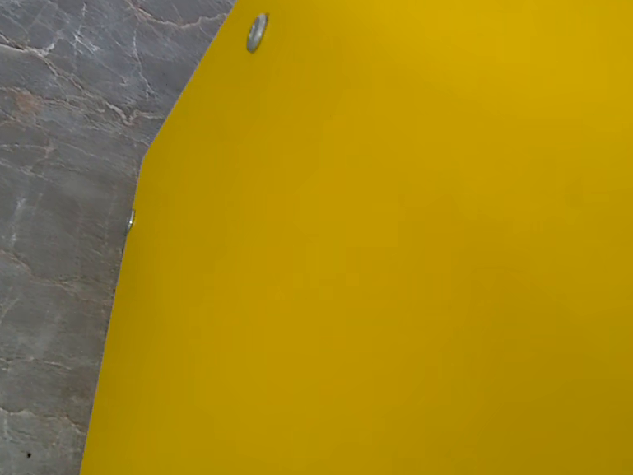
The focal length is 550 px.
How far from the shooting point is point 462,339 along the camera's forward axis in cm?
6.5

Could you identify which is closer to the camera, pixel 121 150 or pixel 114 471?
pixel 114 471

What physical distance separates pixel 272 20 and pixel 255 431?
104 millimetres

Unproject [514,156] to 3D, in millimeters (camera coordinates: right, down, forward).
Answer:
(24, -9, 66)

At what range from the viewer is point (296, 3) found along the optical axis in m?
0.143

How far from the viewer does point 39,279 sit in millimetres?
240

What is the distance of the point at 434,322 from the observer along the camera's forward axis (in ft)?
0.230

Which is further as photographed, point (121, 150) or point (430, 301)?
point (121, 150)

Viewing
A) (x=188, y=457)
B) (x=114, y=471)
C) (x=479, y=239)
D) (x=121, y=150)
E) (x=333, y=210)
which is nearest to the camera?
(x=479, y=239)

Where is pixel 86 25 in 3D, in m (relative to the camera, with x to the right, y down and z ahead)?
(-0.120, -0.102, 0.297)

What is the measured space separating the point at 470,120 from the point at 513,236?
1.9cm

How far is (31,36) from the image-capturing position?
0.913 ft

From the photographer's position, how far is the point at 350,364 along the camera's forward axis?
0.274 feet

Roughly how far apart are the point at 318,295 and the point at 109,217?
0.198 m

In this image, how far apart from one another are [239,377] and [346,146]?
49 millimetres

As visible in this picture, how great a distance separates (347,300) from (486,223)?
29 mm

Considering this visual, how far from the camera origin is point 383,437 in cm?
7.3

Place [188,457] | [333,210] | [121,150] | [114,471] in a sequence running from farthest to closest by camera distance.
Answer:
1. [121,150]
2. [114,471]
3. [188,457]
4. [333,210]

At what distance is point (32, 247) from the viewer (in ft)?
0.799

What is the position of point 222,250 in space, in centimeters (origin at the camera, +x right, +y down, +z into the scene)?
(-2.4, 0.3, 14.2)

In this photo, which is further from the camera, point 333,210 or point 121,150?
point 121,150

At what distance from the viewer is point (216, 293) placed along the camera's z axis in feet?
0.454

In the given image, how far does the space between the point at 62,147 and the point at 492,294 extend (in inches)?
9.90
